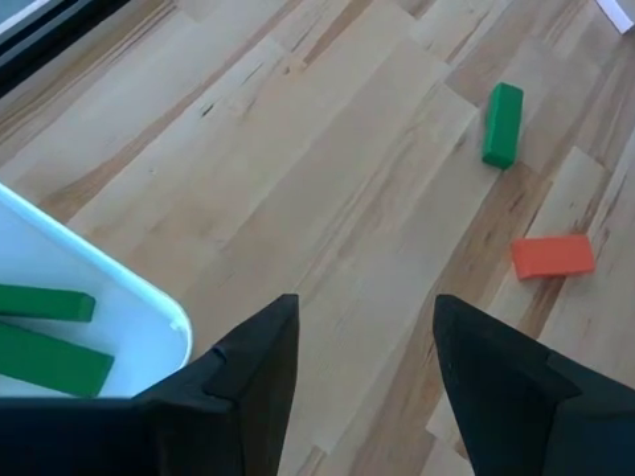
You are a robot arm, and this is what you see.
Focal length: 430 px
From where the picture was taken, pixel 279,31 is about 360 mm away.
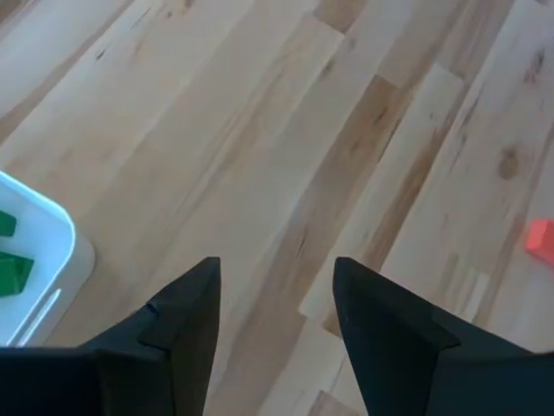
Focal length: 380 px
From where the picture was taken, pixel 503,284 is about 336 mm away.
